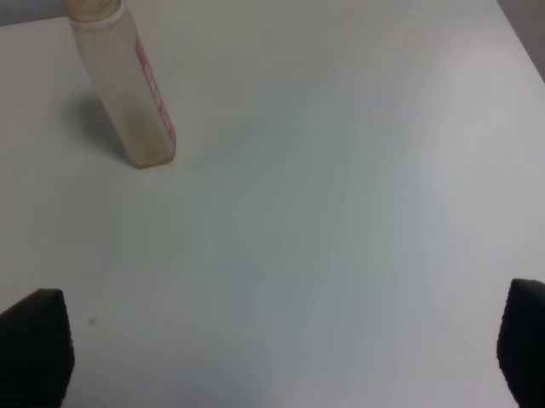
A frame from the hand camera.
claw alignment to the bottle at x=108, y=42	left by 0.11 m and up by 0.04 m
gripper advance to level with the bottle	0.25 m
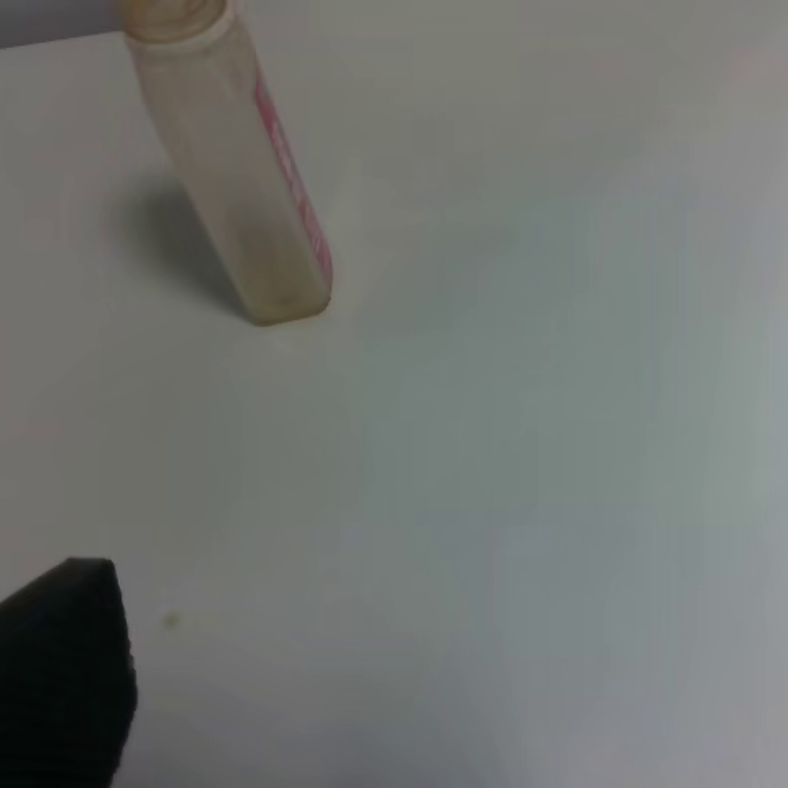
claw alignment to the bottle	left by 0.11 m and up by 0.04 m
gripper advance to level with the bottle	0.25 m
